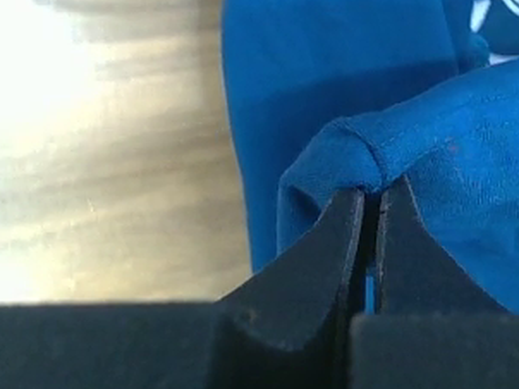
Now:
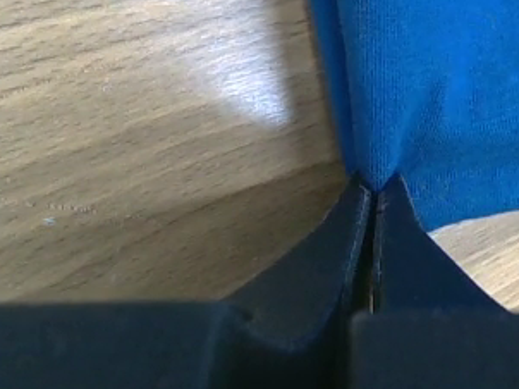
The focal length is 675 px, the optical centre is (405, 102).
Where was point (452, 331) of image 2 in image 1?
on the gripper
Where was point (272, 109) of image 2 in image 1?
hidden
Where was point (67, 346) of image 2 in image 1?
on the gripper
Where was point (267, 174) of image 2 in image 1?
out of view
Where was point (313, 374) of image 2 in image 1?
on the gripper
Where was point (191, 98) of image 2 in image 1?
hidden
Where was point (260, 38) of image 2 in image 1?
hidden
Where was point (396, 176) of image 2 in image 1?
on the gripper
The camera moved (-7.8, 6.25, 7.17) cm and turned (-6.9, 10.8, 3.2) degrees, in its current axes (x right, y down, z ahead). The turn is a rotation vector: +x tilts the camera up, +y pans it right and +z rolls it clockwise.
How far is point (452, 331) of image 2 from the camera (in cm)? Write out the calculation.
Same point in image 1: it moves with the camera, so can't triangulate
Depth by eye ≈ 3.2 cm
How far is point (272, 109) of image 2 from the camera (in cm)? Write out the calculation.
Same point in image 1: hidden, so can't triangulate
Depth by eye ≈ 13.8 cm
